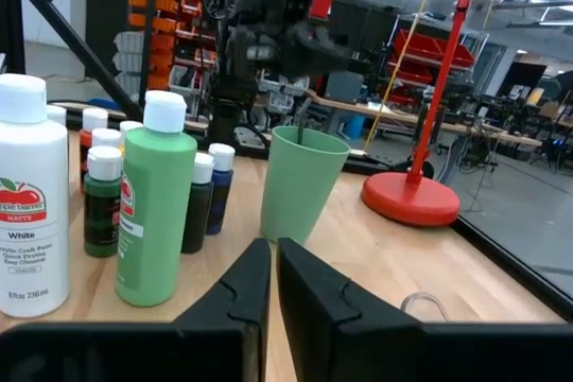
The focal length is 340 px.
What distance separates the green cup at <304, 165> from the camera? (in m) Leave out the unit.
0.340
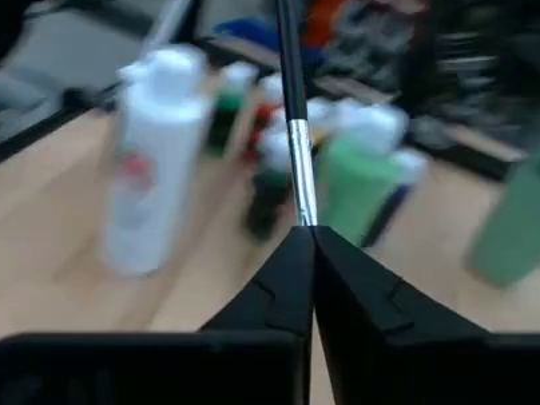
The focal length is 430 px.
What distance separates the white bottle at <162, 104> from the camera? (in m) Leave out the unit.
0.247
